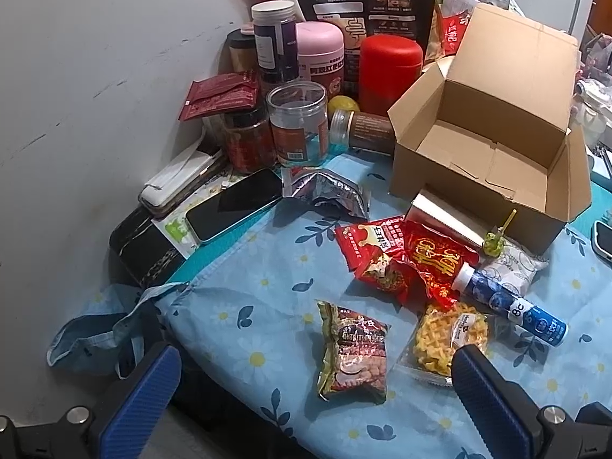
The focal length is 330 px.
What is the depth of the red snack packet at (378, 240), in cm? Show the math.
Real size ≈ 7.8 cm
Opposite edges: (341, 250), (402, 234)
Size in the image = sqrt((402 - 341)^2 + (250 - 234)^2) = 63 px
Depth = focal length * real size / size in the image = 330 * 7.8 / 63 = 40.9 cm
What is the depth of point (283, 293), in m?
0.355
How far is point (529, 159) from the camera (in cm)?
46.7
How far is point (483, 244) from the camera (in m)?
0.338
